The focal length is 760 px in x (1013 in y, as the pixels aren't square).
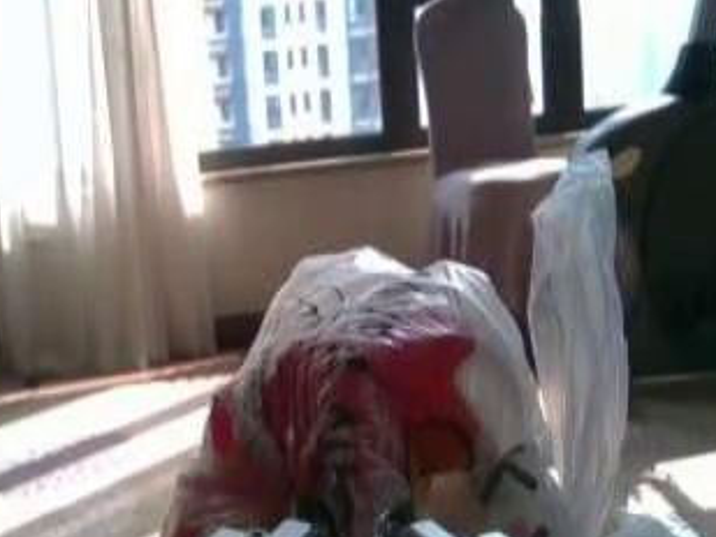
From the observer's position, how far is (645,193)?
6.172 ft

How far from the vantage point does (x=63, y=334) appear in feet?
8.37

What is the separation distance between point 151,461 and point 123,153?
1.06m

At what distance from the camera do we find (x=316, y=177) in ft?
8.89

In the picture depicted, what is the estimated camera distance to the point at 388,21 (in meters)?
2.79

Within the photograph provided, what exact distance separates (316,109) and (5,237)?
1152 mm

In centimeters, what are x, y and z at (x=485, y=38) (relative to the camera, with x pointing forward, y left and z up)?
(260.8, -43.0, 58.9)

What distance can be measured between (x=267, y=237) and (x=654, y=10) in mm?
1570

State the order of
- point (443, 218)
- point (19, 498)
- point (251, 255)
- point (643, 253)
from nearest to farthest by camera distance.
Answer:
1. point (19, 498)
2. point (643, 253)
3. point (443, 218)
4. point (251, 255)

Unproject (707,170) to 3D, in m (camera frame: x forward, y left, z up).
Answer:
(1.889, -0.845, 0.179)

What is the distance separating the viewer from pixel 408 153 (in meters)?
2.73

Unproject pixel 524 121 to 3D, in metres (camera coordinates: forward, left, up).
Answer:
(2.628, -0.566, 0.377)

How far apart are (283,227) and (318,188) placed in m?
0.16

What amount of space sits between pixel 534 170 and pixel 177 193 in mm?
1183

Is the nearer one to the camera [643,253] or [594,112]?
[643,253]

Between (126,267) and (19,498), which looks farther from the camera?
(126,267)

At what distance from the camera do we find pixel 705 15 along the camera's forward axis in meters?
1.92

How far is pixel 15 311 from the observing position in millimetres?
2539

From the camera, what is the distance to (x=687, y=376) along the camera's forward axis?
1.94 meters

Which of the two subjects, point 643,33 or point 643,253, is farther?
point 643,33

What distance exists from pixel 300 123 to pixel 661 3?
1.38 meters

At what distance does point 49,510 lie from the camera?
4.983 ft

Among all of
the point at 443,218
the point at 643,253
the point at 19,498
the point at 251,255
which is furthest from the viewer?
the point at 251,255
